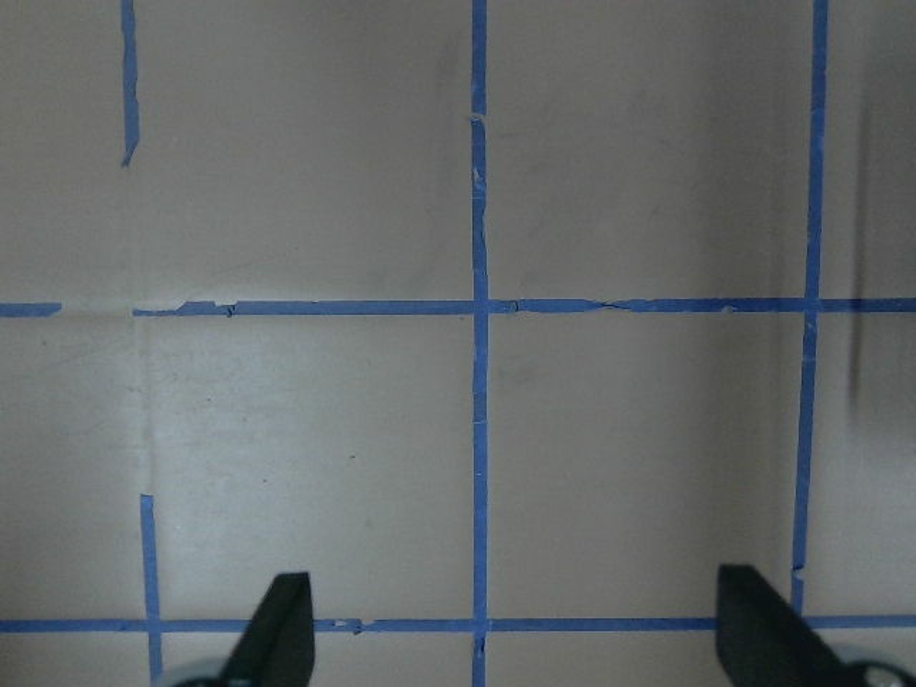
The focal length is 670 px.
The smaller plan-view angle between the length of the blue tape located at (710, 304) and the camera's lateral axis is 0 deg.
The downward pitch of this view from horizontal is 84 deg.
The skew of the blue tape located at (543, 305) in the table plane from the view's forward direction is 88 deg.
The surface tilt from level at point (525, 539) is 0 deg.
